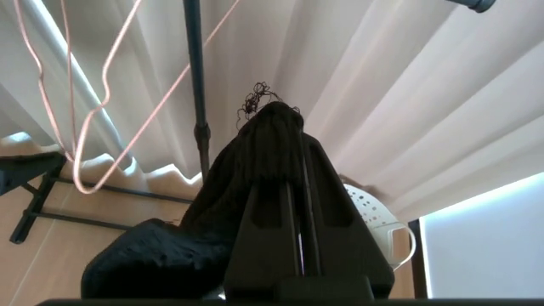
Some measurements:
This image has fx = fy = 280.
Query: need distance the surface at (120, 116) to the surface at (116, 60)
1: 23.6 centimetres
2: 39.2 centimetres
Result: 1
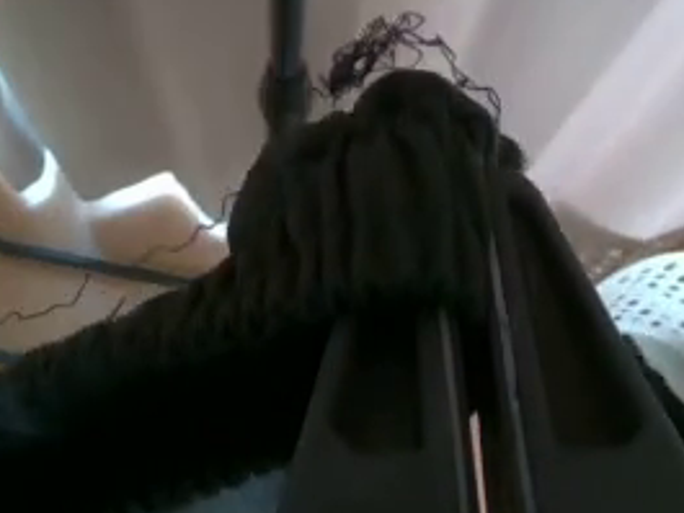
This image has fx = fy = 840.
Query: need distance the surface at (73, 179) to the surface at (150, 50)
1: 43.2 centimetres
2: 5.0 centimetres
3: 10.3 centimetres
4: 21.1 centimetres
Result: 1
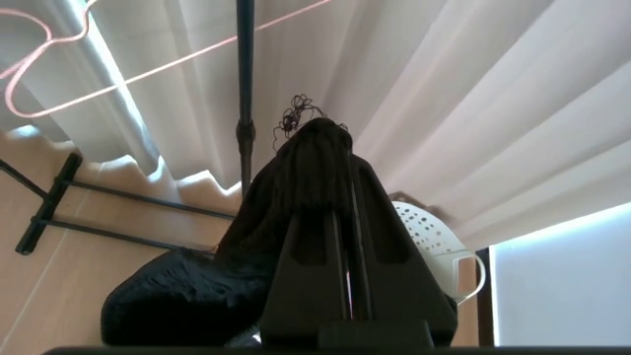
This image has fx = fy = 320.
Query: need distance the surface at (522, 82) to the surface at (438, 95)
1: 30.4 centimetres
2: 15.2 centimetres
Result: 2
